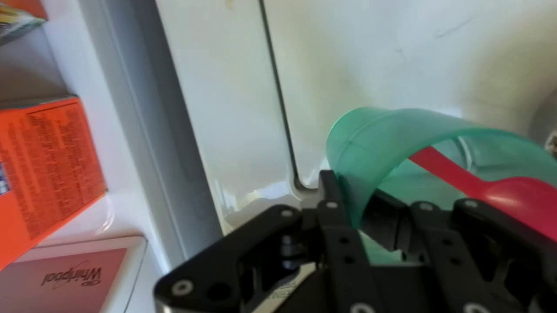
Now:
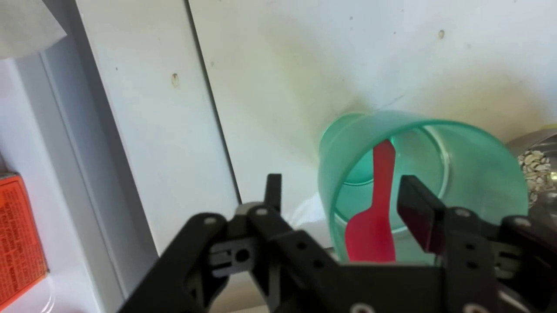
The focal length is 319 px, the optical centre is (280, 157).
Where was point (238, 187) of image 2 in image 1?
[288, 119]
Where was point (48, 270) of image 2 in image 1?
[106, 189]
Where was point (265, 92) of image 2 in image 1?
[323, 17]
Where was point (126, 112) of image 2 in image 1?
[180, 36]
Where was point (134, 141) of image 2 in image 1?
[187, 67]
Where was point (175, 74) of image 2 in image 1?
out of view
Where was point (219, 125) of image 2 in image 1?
[272, 53]
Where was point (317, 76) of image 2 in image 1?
[380, 0]
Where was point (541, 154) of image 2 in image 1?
out of view
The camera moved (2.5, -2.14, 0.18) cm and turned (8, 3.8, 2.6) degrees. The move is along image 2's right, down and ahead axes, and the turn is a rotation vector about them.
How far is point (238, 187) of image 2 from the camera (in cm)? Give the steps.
Match in image 1: (288, 119)
Lens distortion: small
Without the rotation = (288, 119) rotated by (-8, -3.8, -2.6) degrees = (266, 164)
Disparity in x = 266 - 238 = 28 px
Pixels from centre = 266 - 280 = -14 px
Depth = (focal length * move right - pixels from centre * move ahead) / disparity = (319 * 2.5 - (-14) * 0.18) / 28 = (797.5 - (-2.52)) / 28 = 800.02 / 28 = 28.6 cm
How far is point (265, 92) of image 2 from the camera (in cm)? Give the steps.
Match in image 1: (323, 17)
Lens distortion: small
Without the rotation = (323, 17) rotated by (-8, -3.8, -2.6) degrees = (295, 67)
Disparity in x = 295 - 265 = 30 px
Pixels from centre = 295 - 280 = 15 px
Depth = (focal length * move right - pixels from centre * move ahead) / disparity = (319 * 2.5 - 15 * 0.18) / 30 = (797.5 - 2.7) / 30 = 794.8 / 30 = 26.5 cm
